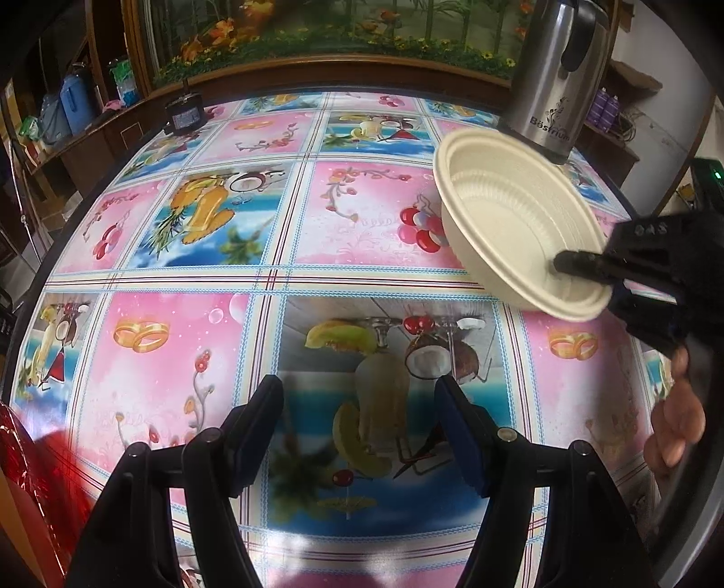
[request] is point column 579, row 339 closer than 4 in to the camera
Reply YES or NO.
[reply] NO
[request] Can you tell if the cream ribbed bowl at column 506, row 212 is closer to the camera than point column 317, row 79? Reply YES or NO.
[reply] YES
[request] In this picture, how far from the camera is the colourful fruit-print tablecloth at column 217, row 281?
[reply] Approximately 6 in
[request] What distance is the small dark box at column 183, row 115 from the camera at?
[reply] Approximately 10 in
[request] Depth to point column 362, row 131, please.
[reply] Approximately 11 in
